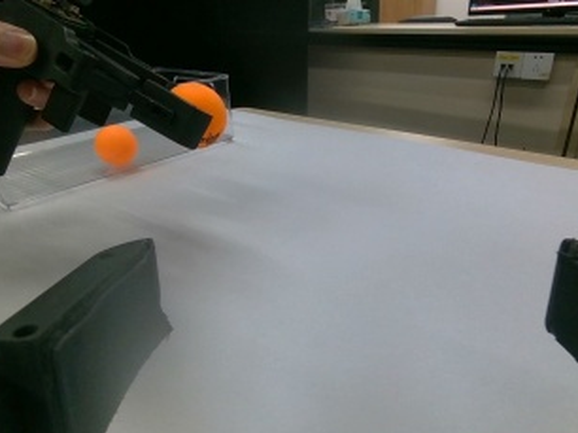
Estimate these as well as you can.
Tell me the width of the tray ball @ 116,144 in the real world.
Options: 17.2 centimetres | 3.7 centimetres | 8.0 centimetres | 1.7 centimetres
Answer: 3.7 centimetres
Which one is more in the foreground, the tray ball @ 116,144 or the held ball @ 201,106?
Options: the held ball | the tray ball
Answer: the held ball
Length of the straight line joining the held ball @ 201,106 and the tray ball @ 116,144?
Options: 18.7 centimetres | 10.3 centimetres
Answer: 18.7 centimetres
